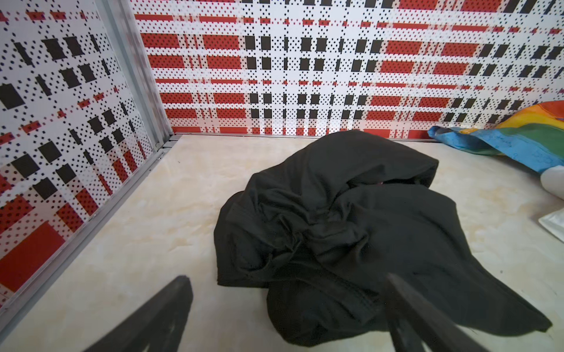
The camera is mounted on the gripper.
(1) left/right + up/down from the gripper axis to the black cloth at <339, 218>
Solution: Move 5.3 centimetres right and 3.1 centimetres down.
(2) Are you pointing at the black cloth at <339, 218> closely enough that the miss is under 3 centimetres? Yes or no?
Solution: no
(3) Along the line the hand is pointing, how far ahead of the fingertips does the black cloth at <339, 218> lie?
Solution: Something like 8.7 centimetres.
